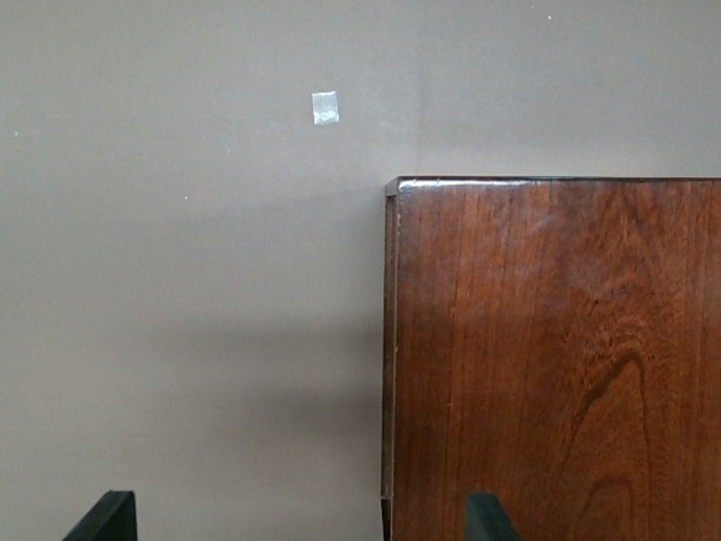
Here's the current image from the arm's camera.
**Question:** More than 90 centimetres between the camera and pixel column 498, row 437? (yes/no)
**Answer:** No.

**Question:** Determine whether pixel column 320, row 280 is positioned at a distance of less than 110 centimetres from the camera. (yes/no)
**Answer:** Yes.

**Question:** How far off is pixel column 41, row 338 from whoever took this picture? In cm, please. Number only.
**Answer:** 57.9

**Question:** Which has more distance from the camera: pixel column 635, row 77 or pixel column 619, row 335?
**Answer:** pixel column 635, row 77

